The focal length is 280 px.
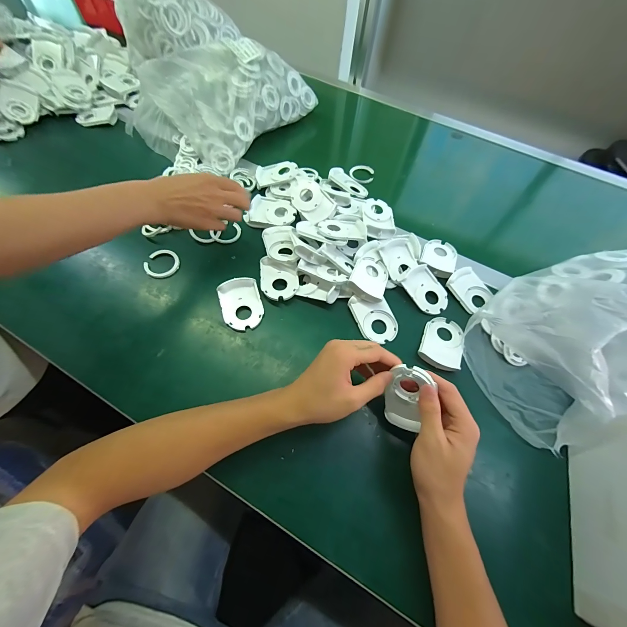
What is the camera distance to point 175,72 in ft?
1.778

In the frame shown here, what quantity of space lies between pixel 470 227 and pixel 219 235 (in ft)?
7.613

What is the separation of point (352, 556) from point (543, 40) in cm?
225.1

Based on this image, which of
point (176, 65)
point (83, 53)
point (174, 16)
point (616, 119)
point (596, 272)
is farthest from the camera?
point (616, 119)

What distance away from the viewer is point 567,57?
139.4 centimetres

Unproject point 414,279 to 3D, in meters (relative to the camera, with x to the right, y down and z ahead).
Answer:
(0.160, -0.054, 0.444)

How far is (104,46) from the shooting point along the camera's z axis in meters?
0.694

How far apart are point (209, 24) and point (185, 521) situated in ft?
3.346

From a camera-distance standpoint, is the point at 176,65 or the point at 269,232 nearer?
the point at 269,232

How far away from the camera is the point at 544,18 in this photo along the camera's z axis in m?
1.348

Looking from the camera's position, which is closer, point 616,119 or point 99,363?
point 99,363

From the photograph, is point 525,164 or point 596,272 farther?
point 525,164

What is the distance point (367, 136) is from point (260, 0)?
33.01 inches

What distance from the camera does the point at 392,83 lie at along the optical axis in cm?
166.8

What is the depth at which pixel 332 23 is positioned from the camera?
1498mm

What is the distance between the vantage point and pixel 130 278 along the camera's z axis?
0.436 metres

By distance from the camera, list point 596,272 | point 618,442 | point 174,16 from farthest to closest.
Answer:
point 174,16 → point 596,272 → point 618,442

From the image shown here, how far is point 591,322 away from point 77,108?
1.013 meters

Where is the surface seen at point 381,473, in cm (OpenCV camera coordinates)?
(8.1, 19.1, 33.4)

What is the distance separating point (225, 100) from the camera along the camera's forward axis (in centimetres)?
55.7

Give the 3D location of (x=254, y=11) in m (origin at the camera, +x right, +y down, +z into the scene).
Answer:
(-0.296, -1.525, 1.415)

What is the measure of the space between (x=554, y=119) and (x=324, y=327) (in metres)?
2.056

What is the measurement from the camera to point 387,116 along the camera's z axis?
1.694 m
